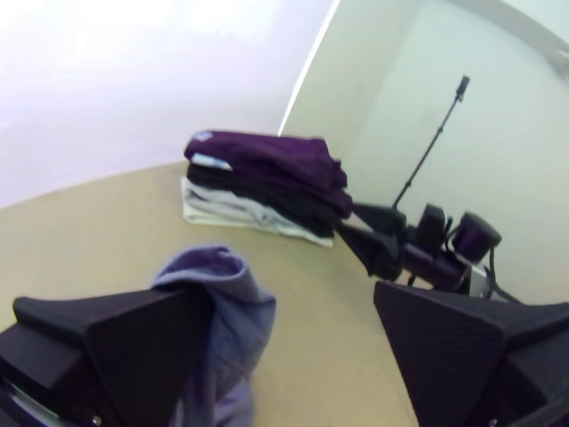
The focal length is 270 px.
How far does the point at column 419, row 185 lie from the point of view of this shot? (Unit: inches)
68.7

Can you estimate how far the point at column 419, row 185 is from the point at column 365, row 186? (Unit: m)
0.414

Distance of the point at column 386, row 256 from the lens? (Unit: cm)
34.7

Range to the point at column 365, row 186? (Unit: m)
1.990

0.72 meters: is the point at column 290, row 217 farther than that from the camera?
No.

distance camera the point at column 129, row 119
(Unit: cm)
58.8

